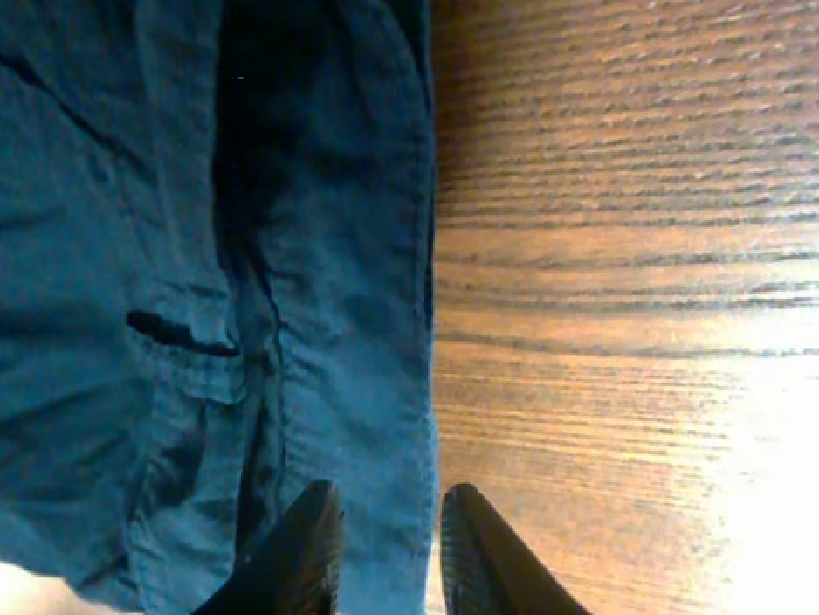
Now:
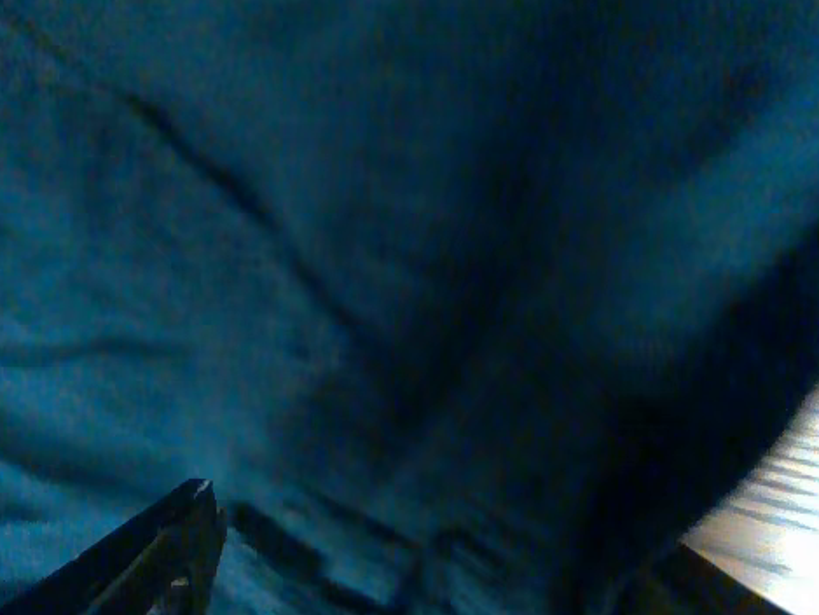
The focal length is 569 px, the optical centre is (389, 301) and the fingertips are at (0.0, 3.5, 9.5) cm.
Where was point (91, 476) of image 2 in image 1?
[33, 328]
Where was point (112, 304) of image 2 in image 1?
out of view
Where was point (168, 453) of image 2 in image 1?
[82, 296]
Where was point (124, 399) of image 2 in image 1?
[33, 262]
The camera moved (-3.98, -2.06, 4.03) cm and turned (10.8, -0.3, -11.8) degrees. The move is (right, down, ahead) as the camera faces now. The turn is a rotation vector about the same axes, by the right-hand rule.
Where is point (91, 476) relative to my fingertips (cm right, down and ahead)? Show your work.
In image 1: (33, 328)
Lens distortion: small
Without the rotation = (33, 328) rotated by (-10.8, 0.3, 11.8) degrees = (23, 362)
Disparity in y = 362 - 476 = -114 px
Pixels from centre = 362 - 301 = 61 px
Depth = (focal length × move down - pixels from centre × move ahead) / disparity = (569 × (-2.06) - 61 × 4.03) / (-114) = (-1172.14 - 245.83) / (-114) = -1417.97 / (-114) = 12.4 cm
Right of the camera = (x - centre x) × depth / focal length = (91 - 389) × 12.4 / 569 = -6.5 cm
Down from the camera = (y - centre y) × depth / focal length = (476 - 301) × 12.4 / 569 = 3.8 cm
From the fingertips = (right, down, depth) - fingertips = (-6.5, 3.8, 12.4) - (0.0, 3.5, 9.5) = (-6.5, 0.3, 2.9) cm
Would closing now pinch that exact spot? no
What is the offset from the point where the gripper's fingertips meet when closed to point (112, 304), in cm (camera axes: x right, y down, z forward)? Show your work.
In image 1: out of view, so can't triangulate
Estimated depth ≈ 11.7 cm
Right of the camera = (x - centre x) × depth / focal length = (112 - 389) × 11.7 / 569 = -5.7 cm
Down from the camera = (y - centre y) × depth / focal length = (304 - 301) × 11.7 / 569 = 0.1 cm
From the fingertips = (right, down, depth) - fingertips = (-5.7, 0.1, 11.7) - (0.0, 3.5, 9.5) = (-5.7, -3.4, 2.2) cm
Would closing now pinch that exact spot? no
